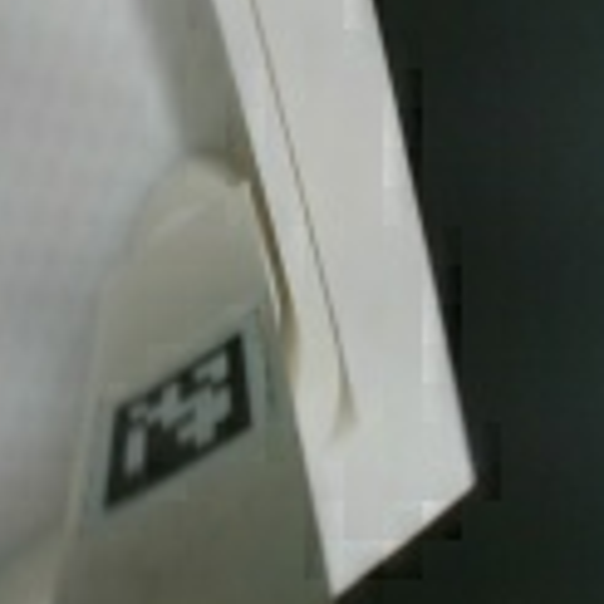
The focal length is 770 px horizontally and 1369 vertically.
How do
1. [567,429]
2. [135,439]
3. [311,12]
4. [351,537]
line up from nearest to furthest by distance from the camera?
[135,439]
[311,12]
[351,537]
[567,429]

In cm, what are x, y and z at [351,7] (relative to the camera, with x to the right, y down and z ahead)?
(1.0, -3.3, 15.7)

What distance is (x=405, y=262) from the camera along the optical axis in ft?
0.553

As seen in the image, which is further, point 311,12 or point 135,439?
point 311,12

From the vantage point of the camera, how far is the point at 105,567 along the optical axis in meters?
0.088

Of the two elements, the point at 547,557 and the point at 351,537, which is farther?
the point at 547,557

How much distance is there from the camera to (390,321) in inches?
6.70

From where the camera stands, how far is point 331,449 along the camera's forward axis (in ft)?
0.568

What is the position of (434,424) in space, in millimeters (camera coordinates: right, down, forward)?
(30, 16, 176)

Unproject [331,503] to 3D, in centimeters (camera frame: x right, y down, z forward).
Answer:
(0.7, 2.6, 17.5)

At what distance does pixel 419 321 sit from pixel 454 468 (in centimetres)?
2.2

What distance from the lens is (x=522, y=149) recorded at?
198 millimetres

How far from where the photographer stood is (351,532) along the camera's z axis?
17.7cm

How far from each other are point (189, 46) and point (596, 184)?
0.339 ft

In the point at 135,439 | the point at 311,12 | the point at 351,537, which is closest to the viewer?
the point at 135,439

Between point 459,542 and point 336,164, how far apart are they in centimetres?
8.3

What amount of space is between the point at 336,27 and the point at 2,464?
4.05 inches

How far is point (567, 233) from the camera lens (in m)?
0.204

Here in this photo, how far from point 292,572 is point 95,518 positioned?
0.032 meters

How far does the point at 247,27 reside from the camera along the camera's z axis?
6.07 inches

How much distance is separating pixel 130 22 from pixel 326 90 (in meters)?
0.048

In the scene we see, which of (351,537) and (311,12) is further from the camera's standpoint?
(351,537)

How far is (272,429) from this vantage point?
95mm
